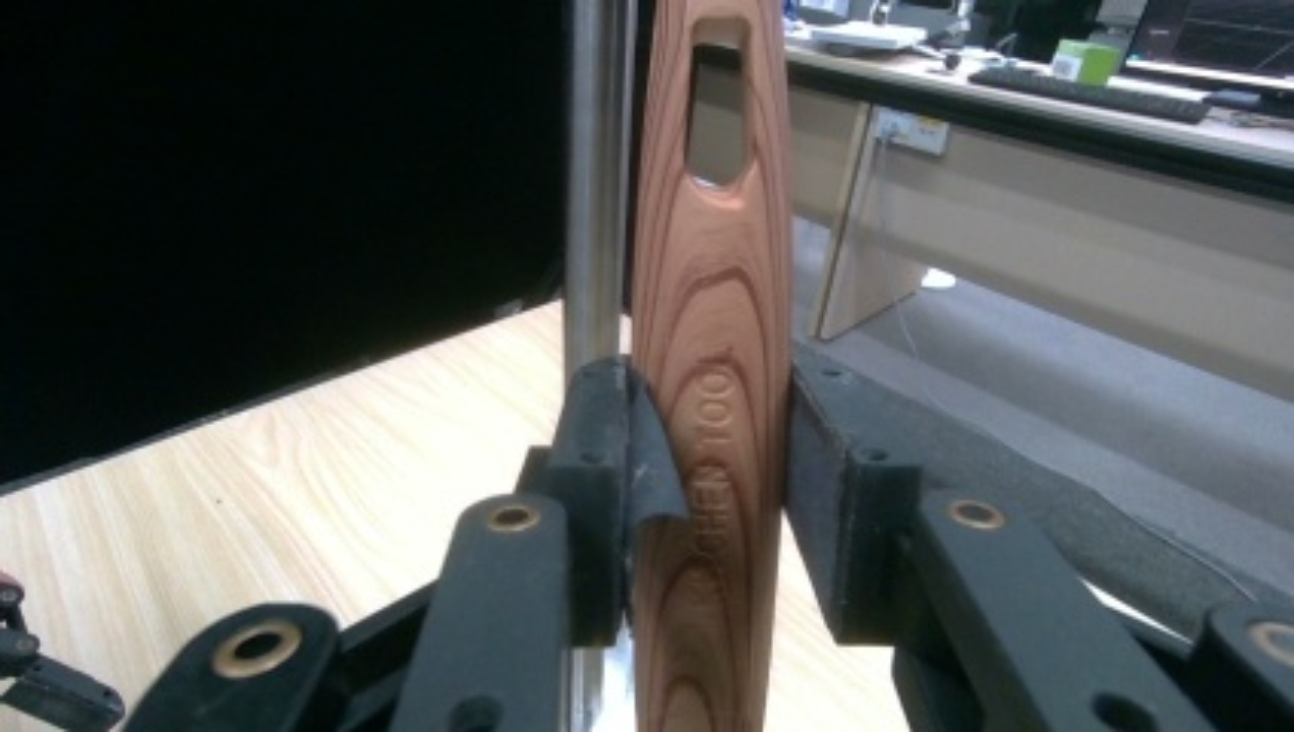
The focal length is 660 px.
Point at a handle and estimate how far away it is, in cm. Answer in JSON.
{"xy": [712, 303], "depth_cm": 9.1}
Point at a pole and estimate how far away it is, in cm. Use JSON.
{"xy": [596, 184], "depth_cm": 20.3}
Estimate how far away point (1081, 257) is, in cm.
149.7
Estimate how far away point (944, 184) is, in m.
1.639
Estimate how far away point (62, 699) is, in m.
0.267
